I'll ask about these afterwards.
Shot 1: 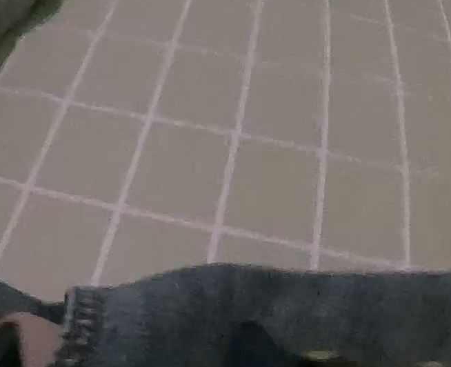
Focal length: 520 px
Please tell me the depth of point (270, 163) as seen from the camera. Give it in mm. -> Somewhere near 212 millimetres.
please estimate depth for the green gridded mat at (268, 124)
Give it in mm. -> I'd estimate 223 millimetres.
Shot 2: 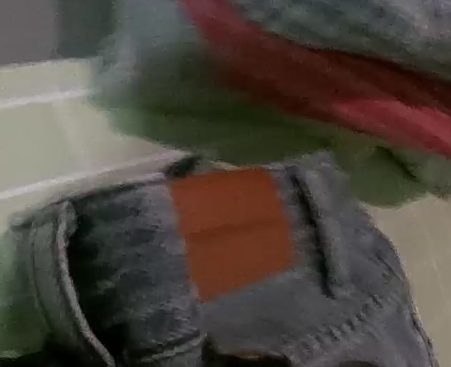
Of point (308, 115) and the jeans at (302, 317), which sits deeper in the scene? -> It would be point (308, 115).
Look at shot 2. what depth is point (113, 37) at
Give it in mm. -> I'd say 234 millimetres.
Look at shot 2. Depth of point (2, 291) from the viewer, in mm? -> Point (2, 291) sits about 161 millimetres away.
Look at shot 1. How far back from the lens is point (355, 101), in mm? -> 238 millimetres from the camera.
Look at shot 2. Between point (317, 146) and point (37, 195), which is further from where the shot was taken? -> Point (317, 146).
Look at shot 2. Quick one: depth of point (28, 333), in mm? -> The depth is 161 millimetres.
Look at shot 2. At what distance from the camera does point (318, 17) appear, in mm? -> Its depth is about 184 millimetres.
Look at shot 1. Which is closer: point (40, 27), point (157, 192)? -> Point (157, 192) is in front.
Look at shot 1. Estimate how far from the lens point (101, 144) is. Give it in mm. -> It's about 208 millimetres away.
